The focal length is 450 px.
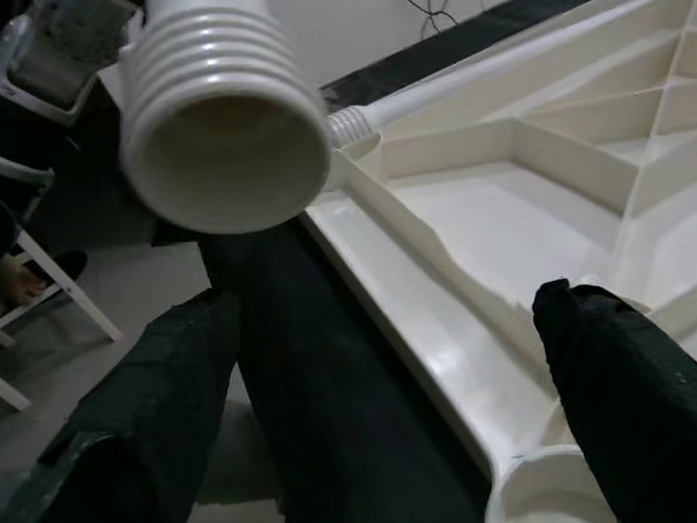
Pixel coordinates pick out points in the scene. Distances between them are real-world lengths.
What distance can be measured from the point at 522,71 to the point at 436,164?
11.8 cm

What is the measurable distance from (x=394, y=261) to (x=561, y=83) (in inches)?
10.04

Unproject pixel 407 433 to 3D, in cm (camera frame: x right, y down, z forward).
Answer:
(2.5, 7.2, 18.8)

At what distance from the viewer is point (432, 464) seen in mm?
174

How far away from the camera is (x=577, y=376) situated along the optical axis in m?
0.086

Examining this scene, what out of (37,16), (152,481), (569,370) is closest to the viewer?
(152,481)

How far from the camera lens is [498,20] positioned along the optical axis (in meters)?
0.617

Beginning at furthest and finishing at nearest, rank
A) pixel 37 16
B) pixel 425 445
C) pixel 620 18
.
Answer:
pixel 620 18 → pixel 37 16 → pixel 425 445

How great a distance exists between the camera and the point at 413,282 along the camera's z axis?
0.260 m

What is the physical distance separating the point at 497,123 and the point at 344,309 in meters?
0.204

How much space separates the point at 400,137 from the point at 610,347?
1.028 feet

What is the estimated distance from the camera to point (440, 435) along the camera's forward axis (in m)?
0.183

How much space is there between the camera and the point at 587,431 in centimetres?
8.3

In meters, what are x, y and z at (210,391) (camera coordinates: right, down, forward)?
(-0.025, 0.024, 0.082)

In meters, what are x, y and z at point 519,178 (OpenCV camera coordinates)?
(0.123, -0.060, 0.320)

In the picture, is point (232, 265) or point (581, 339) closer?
point (581, 339)

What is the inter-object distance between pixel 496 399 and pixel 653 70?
367mm

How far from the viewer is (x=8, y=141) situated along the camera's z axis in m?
0.299

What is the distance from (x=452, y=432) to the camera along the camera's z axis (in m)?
0.183

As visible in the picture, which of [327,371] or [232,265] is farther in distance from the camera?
[232,265]

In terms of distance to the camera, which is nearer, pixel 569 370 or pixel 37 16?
pixel 569 370

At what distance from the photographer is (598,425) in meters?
0.079
